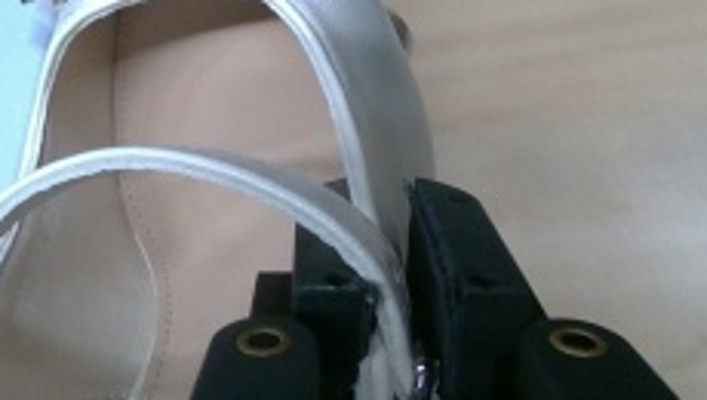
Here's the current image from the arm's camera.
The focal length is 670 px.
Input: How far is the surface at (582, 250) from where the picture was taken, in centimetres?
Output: 29.2 cm
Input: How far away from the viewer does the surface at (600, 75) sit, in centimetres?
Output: 32.1 cm
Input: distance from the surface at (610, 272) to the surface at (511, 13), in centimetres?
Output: 14.3 cm
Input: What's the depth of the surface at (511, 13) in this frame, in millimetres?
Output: 349 mm
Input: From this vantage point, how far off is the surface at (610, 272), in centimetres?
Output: 28.6 cm
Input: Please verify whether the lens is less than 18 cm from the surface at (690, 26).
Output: No
